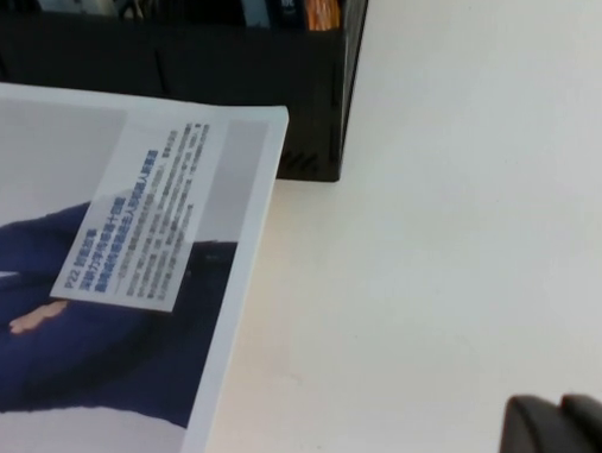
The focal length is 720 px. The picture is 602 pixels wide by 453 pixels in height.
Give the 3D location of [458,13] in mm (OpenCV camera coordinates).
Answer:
(100, -135, 474)

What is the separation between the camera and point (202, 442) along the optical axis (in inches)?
9.57

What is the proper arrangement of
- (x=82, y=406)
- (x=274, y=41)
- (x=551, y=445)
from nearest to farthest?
(x=551, y=445) < (x=82, y=406) < (x=274, y=41)

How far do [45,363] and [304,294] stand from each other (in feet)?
0.405

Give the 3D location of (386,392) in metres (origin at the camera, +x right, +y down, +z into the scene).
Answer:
(0.036, 0.071, 0.305)

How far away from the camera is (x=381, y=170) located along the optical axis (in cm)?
38.8

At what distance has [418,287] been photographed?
33.9 centimetres

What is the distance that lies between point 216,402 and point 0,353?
0.279 ft

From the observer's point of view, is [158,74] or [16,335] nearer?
[16,335]

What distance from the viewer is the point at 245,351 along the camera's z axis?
0.318m

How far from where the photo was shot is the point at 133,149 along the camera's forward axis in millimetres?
331

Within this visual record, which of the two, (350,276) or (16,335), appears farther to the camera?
(350,276)

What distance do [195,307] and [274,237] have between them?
0.090 m

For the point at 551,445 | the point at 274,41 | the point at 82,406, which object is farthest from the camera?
the point at 274,41

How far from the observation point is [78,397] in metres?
0.254

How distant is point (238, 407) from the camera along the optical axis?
301 mm

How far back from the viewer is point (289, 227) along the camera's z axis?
1.192ft

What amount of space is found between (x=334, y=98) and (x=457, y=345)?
125mm

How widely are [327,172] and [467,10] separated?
0.175 m

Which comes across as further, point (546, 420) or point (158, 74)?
point (158, 74)

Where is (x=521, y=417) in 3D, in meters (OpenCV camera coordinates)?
(0.033, 0.028, 0.108)

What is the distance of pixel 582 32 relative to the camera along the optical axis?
460mm

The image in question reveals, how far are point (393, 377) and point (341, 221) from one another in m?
0.090
